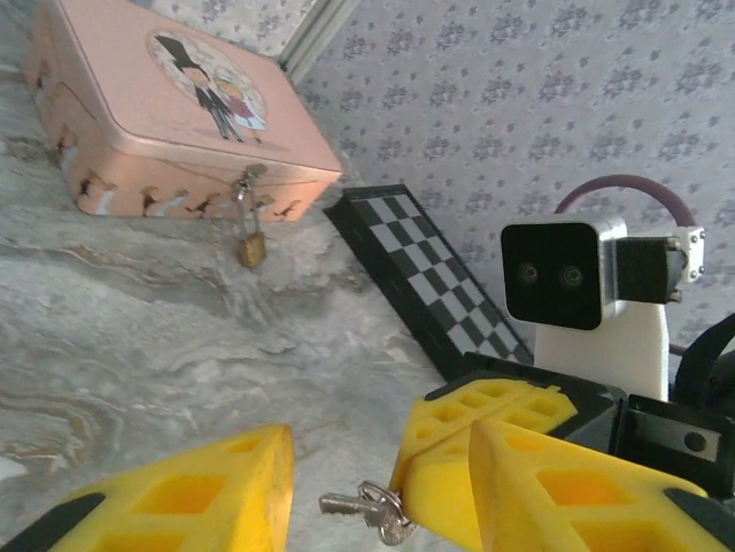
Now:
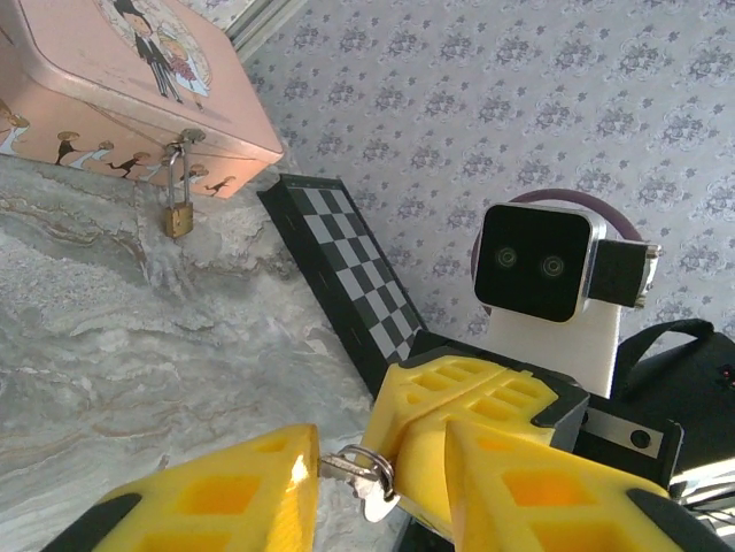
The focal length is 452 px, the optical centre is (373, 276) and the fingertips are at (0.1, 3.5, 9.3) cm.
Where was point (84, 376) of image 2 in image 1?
[185, 407]
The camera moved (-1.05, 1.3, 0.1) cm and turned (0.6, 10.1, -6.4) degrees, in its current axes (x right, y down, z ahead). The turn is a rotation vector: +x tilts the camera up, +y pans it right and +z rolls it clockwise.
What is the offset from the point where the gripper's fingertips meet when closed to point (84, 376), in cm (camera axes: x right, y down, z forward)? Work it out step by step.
Same point in image 1: (185, 407)
Lens distortion: small
Without the rotation = (185, 407) rotated by (-0.6, -10.1, 6.4) degrees = (67, 397)
Shift in y = 397 - 376 = 21 px
Pixels from centre = 397 - 276 = 121 px
Depth = (focal length * move down - pixels from centre * move ahead) / shift = (452 * 1.3 - 121 * 0.1) / 21 = (587.6 - 12.1) / 21 = 575.5 / 21 = 27.4 cm
Right of the camera ~ -17.7 cm
Down from the camera ~ 6.1 cm
Offset = (right, down, depth) - fingertips = (-17.7, 6.1, 27.4) - (0.1, 3.5, 9.3) = (-17.8, 2.6, 18.1) cm
Is that point where the fingertips would close? no
